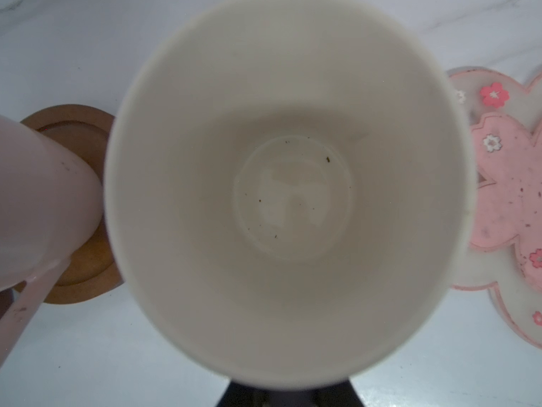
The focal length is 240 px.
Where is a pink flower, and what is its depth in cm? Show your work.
Position in the image: (495, 96)
Edges: (482, 100), (507, 91)
Size in the image = √((507 - 482)² + (100 - 91)²) = 27 px
Real size ≈ 1.6 cm
Depth = focal length × real size / size in the image = 240 × 1.6 / 27 = 14.2 cm
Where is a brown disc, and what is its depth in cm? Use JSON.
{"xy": [73, 124], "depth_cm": 14.4}
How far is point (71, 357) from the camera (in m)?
0.146
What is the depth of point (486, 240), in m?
0.136
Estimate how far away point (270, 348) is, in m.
0.061
